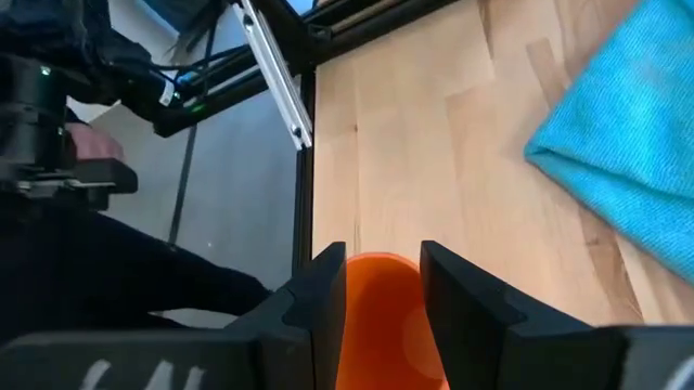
**Question:** Tell me if the blue cloth at (x=611, y=145) is further right than the fingers.
**Answer:** Yes.

**Question:** How far is the blue cloth at (x=611, y=145) from where the picture was taken?
**Answer:** Roughly 216mm.

**Question:** In the gripper's frame of reference, is the blue cloth at (x=611, y=145) up or down from the jaws' axis, and how much?
**Answer:** 9mm up.

